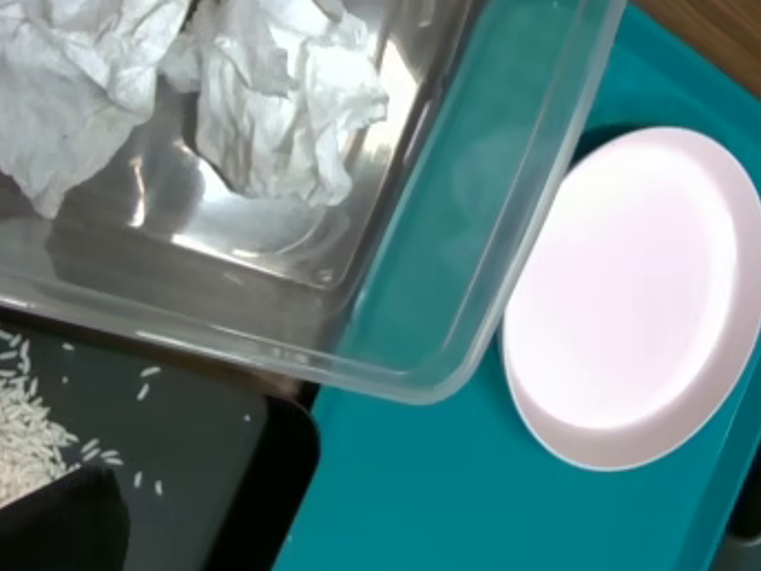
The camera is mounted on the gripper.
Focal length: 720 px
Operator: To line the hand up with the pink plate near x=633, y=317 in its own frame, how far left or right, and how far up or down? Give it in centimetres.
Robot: Move the gripper 9.3 centimetres to the right and 14.2 centimetres down.
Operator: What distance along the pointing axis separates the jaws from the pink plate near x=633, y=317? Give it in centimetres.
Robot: 28.1 centimetres more.
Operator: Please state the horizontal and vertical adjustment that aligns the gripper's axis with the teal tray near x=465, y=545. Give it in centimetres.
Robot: In the gripper frame, pointing the fingers straight at the teal tray near x=465, y=545 calls for a shift of 0.2 centimetres to the left and 23.4 centimetres down.
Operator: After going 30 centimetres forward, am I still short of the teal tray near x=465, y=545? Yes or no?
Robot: No
